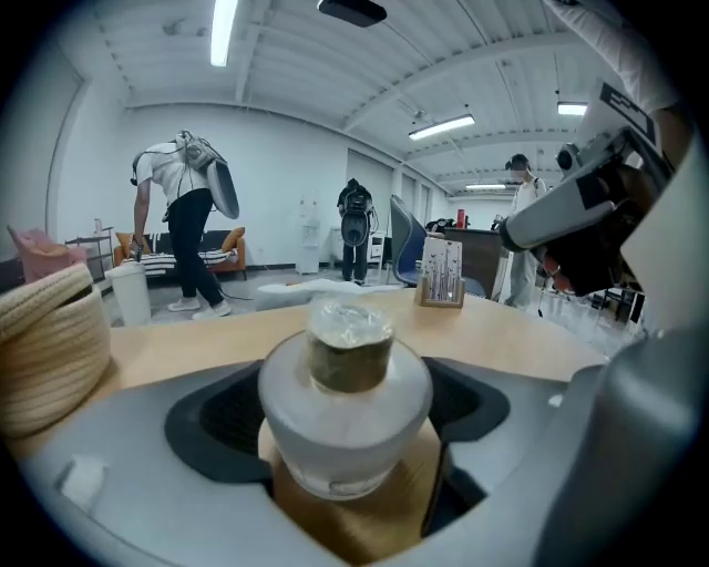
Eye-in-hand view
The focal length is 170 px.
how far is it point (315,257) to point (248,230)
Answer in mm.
1192 millimetres
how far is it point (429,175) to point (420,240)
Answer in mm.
5042 millimetres
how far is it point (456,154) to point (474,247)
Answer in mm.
3805 millimetres
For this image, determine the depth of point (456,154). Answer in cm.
311.6 centimetres
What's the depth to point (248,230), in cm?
240.8 centimetres
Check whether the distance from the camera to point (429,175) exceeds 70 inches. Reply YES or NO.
YES
